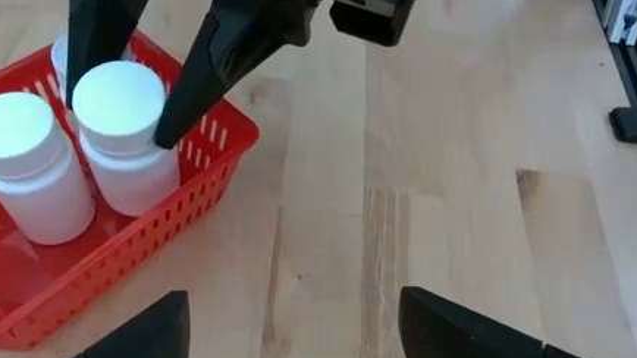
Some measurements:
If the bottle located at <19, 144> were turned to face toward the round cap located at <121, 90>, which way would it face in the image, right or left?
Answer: right
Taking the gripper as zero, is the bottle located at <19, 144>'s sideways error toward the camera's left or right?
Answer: left
